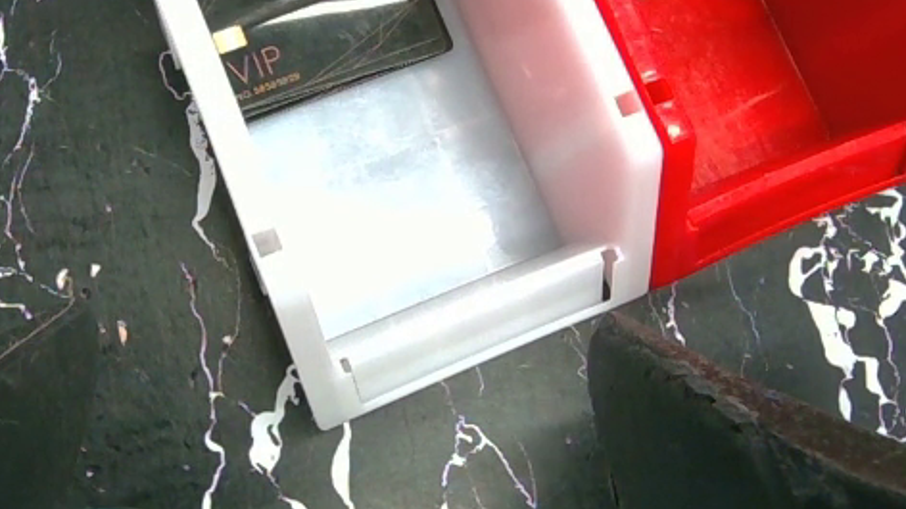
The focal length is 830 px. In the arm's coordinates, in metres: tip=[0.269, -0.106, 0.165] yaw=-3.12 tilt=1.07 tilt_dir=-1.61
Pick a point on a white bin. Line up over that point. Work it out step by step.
White bin: pixel (446, 189)
Going straight down, the gripper lands at: (309, 346)
Error right in the picture ≈ 0.054 m
Error up in the picture ≈ 0.061 m
Picture right, in the arm's axes = (cos(yaw), sin(yaw)) = (cos(-3.12), sin(-3.12)) = (-1.000, -0.022)
Picture up, in the arm's axes = (-sin(yaw), cos(yaw)) = (0.022, -1.000)
Move = error right × picture right + error up × picture up = 0.054 × (-1.000, -0.022) + 0.061 × (0.022, -1.000) = (-0.053, -0.062) m
Target = tip + move = (0.269, -0.106) + (-0.053, -0.062) = (0.216, -0.168) m
Length of the move = √((-0.053)² + (-0.062)²) = 0.082 m
Lined up already (within 0.02 m)? 0.082 ≥ 0.02, so no
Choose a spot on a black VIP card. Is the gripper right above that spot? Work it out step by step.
Black VIP card: pixel (321, 14)
Going straight down, the gripper lands at: (309, 346)
Error right in the picture ≈ 0.007 m
Error up in the picture ≈ 0.125 m
Picture right, in the arm's axes = (cos(yaw), sin(yaw)) = (cos(-3.12), sin(-3.12)) = (-1.000, -0.022)
Picture up, in the arm's axes = (-sin(yaw), cos(yaw)) = (0.022, -1.000)
Move = error right × picture right + error up × picture up = 0.007 × (-1.000, -0.022) + 0.125 × (0.022, -1.000) = (-0.004, -0.125) m
Target = tip + move = (0.269, -0.106) + (-0.004, -0.125) = (0.265, -0.231) m
Length of the move = √((-0.004)² + (-0.125)²) = 0.125 m
Lined up (within 0.02 m)? 0.125 ≥ 0.02, so no
